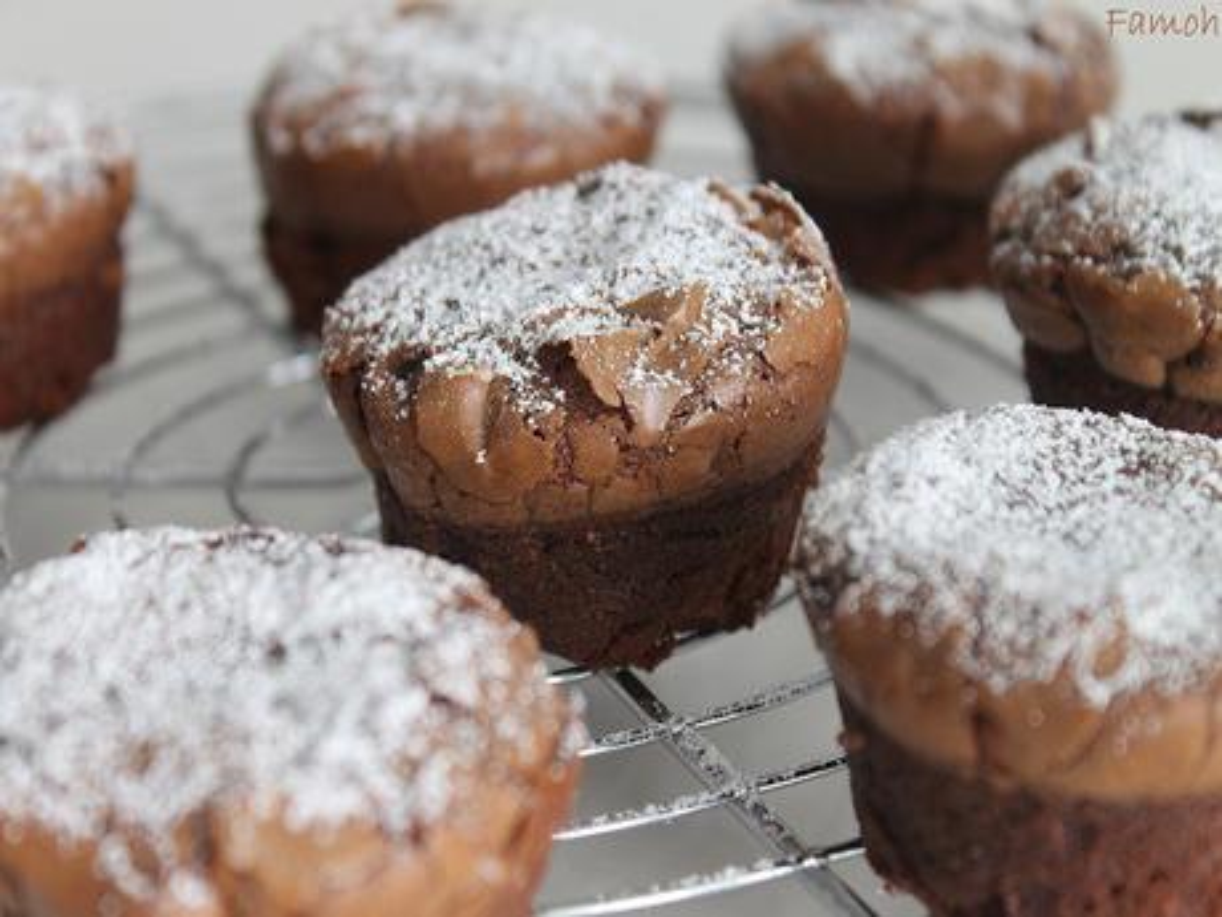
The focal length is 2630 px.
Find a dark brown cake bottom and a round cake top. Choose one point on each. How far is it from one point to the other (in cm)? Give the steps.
Dark brown cake bottom: pixel (628, 567), depth ≈ 35.9 cm
Round cake top: pixel (591, 283), depth ≈ 35.4 cm
Gap across the image ≈ 3.9 cm
Depth gap = 35.9 − 35.4 = 0.5 cm
Straight-line distance = √(gap across the image² + depth gap²) = √(3.9² + 0.5²) = 3.9 cm
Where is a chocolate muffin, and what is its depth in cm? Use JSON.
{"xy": [599, 400], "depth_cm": 34.1}
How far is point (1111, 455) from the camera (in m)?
0.325
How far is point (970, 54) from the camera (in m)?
0.451
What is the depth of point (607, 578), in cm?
36.0
